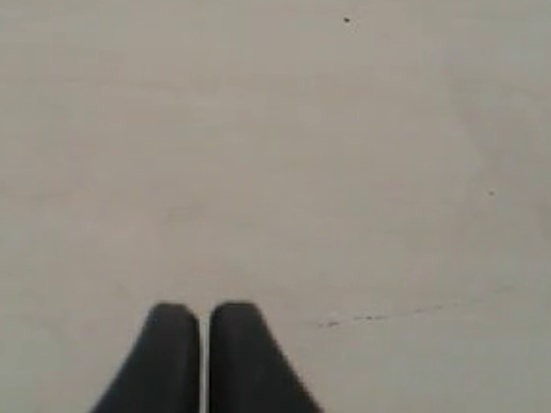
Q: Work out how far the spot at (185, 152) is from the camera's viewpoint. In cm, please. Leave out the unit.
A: 41.2
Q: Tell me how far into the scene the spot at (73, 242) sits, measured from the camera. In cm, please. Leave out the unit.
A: 36.4
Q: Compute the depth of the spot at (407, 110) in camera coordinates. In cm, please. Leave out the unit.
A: 44.8
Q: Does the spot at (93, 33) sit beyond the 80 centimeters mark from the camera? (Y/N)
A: N
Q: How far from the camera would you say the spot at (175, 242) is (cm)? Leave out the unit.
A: 36.7
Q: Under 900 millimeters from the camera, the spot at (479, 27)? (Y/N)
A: Y
